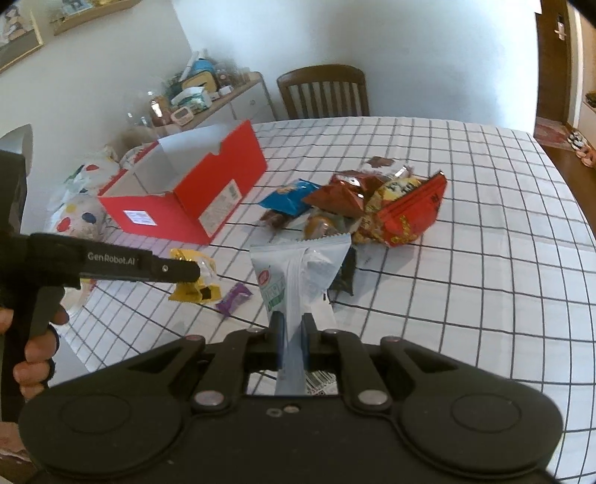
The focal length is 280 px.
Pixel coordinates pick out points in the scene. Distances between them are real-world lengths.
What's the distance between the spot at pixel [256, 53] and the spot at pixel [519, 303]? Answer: 53.2 inches
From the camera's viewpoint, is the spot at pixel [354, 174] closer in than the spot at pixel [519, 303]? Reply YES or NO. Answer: NO
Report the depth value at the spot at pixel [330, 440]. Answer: 1.7 inches
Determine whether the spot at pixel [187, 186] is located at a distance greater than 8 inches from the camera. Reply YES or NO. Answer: YES
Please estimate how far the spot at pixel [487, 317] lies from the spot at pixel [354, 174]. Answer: 9.1 inches
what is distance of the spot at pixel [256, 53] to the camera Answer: 40.9 inches
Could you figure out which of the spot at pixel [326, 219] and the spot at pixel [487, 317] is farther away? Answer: The spot at pixel [326, 219]
